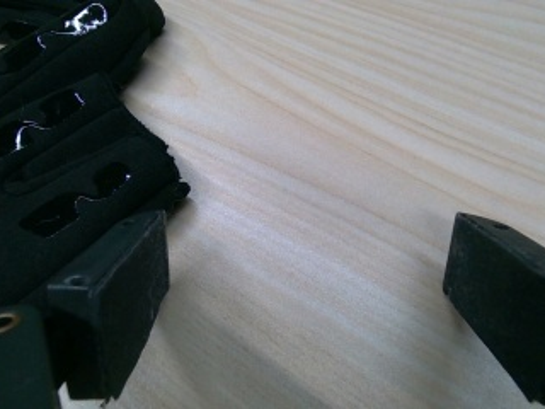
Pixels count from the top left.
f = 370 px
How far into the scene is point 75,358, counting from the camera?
The range from the camera to point 75,358 is 6.0 centimeters.
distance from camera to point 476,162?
Point 476,162 appears at a camera distance of 12.6 centimeters.
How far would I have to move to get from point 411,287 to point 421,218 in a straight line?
In the real scene, point 411,287 and point 421,218 are separated by 2.3 centimeters, point to point.
